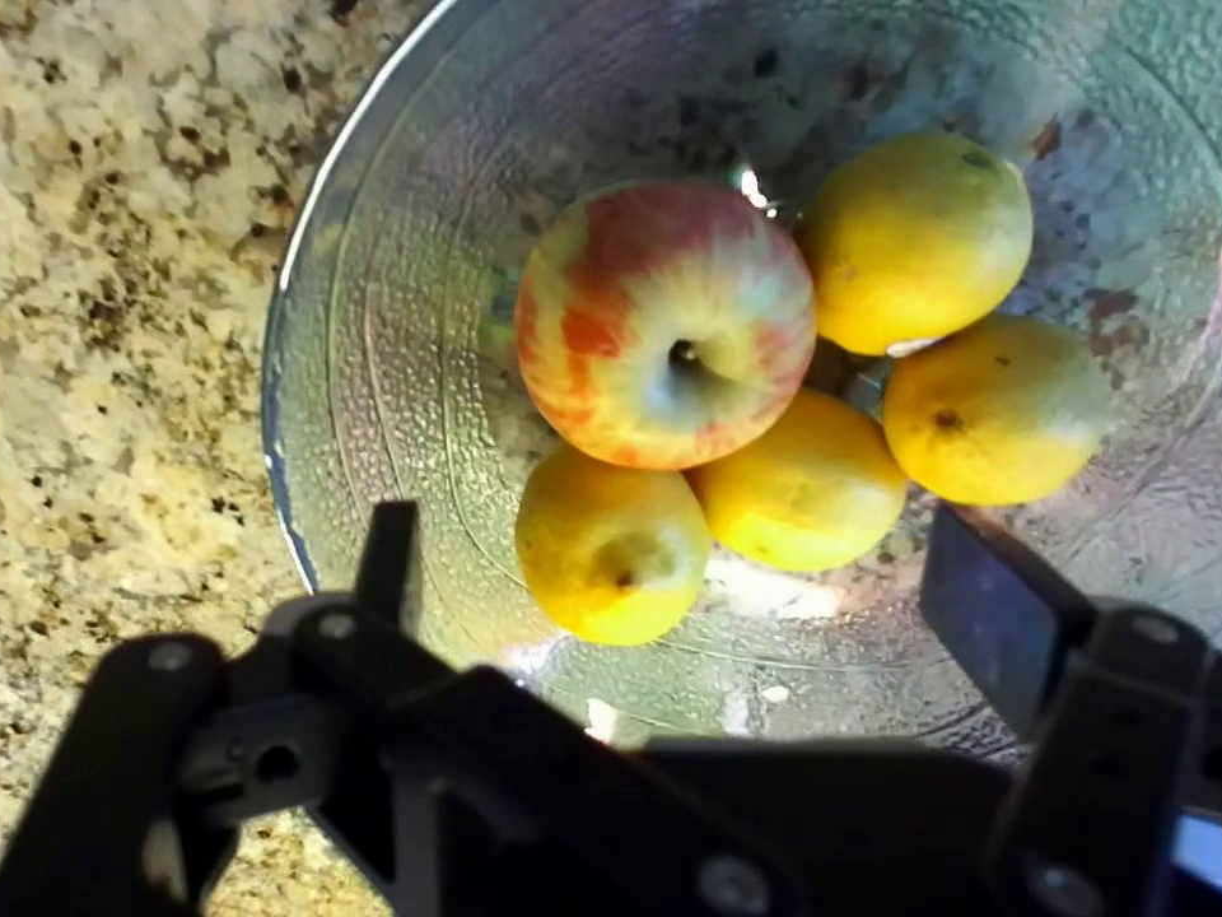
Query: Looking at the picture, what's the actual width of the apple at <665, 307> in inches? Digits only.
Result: 3.1
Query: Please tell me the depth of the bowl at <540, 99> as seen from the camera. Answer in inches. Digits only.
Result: 10.2
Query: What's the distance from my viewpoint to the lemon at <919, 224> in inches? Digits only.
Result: 9.5
